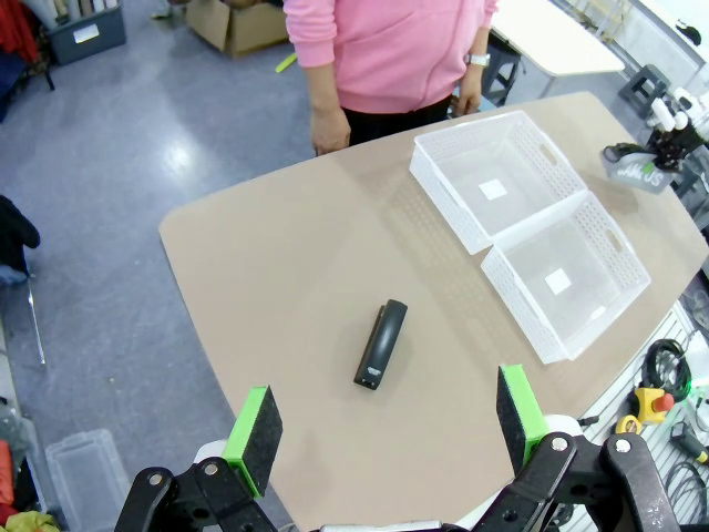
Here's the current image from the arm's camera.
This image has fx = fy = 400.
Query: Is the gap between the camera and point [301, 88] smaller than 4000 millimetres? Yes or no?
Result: Yes.
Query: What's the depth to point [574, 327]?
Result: Its depth is about 622 millimetres.
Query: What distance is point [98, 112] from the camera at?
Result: I'd say 1764 millimetres.
